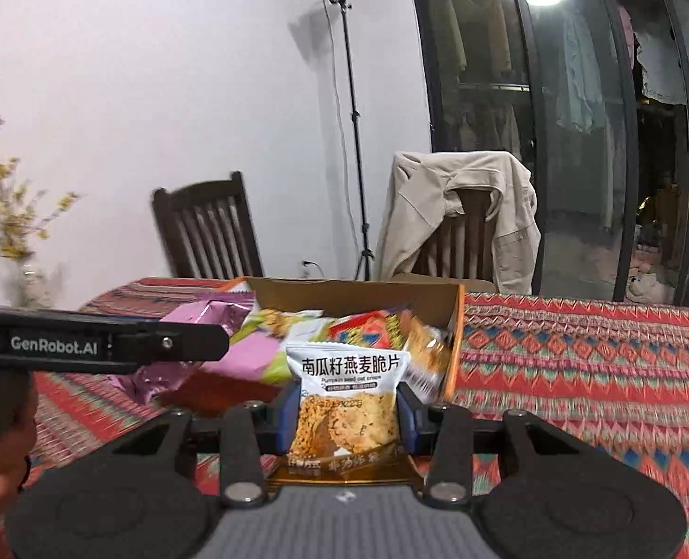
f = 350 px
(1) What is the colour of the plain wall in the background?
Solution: White
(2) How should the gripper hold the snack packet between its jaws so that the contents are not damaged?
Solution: Gently, without crushing it
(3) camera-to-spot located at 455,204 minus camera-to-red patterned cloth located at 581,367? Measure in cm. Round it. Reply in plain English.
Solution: Estimated 79 cm.
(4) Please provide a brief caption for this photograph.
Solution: A gripper holding a snack packet near a box
